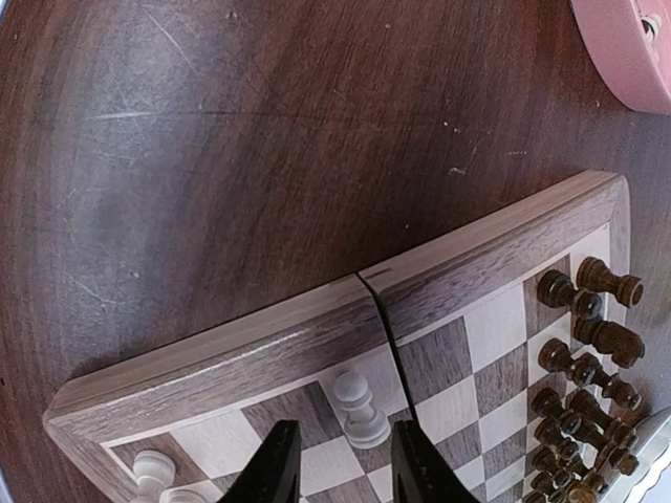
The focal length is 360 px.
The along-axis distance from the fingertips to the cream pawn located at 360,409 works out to 2 cm.
